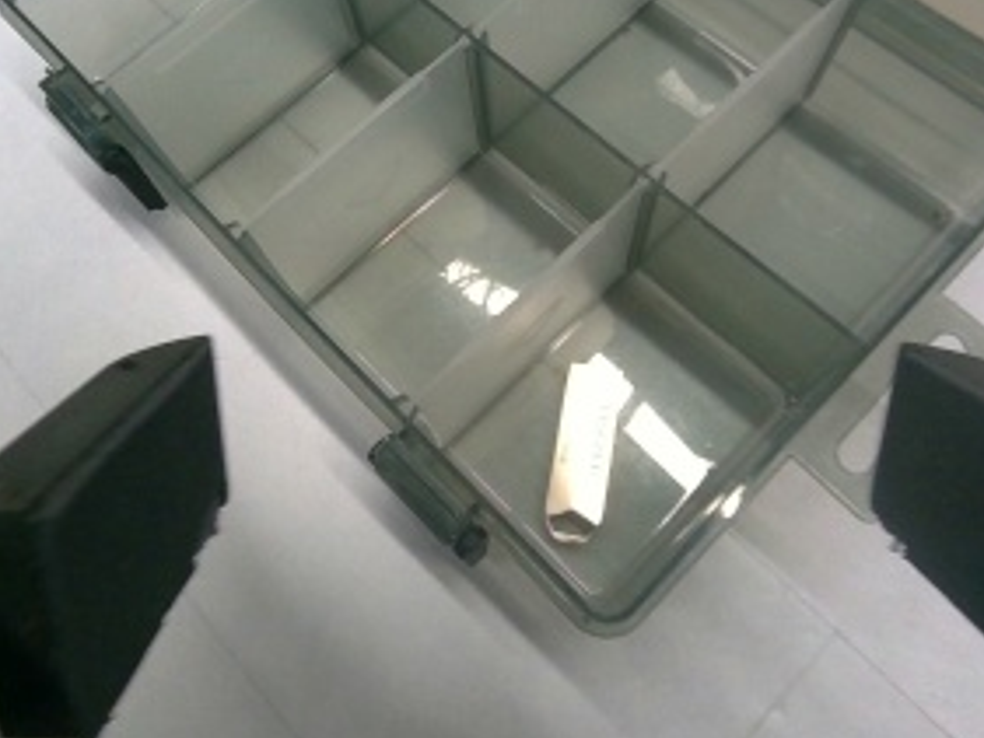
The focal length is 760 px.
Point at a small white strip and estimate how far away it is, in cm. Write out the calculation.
Position in the image: (586, 445)
Opposite edges: (563, 541), (605, 357)
Span in pixels = sqrt((605 - 563)^2 + (541 - 357)^2) = 189 px
Actual span: about 4.2 cm
Depth = focal length * actual span / span in pixels = 760 * 4.2 / 189 = 16.9 cm
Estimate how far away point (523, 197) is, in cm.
18.6
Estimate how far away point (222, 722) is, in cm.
15.5
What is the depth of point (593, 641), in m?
0.154
